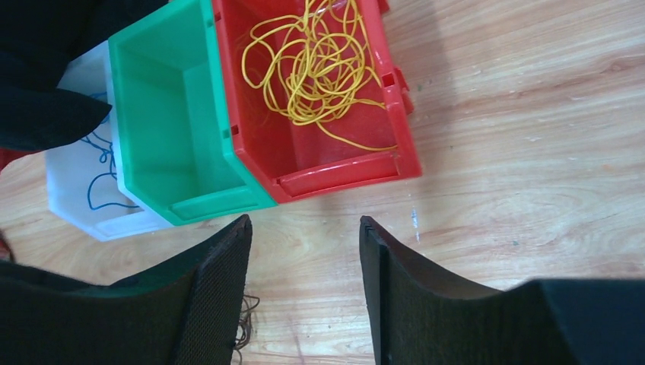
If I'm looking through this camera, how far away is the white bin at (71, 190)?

346 mm

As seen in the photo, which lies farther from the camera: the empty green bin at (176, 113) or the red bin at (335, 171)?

The empty green bin

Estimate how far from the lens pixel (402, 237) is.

264 mm

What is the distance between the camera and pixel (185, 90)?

359 mm

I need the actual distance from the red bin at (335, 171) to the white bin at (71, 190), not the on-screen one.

295 mm

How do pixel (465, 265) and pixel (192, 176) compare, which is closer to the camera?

Pixel (465, 265)

